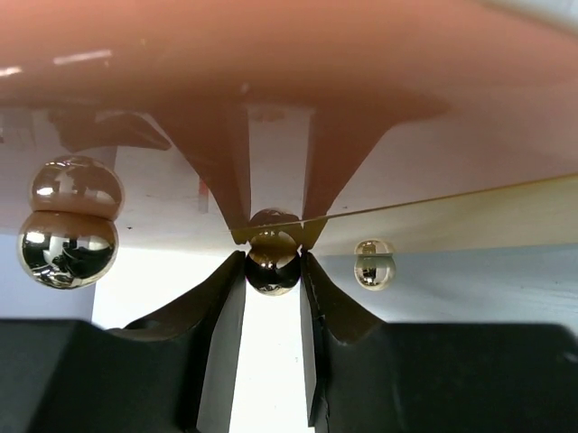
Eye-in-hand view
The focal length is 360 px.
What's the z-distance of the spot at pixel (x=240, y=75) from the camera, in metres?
0.051m
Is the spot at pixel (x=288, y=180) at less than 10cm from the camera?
yes
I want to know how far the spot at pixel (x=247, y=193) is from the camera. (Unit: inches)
3.6in
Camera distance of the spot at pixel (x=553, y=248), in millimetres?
186mm
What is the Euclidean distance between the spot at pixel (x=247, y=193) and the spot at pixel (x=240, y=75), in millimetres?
43mm
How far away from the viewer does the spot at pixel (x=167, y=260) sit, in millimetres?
506mm
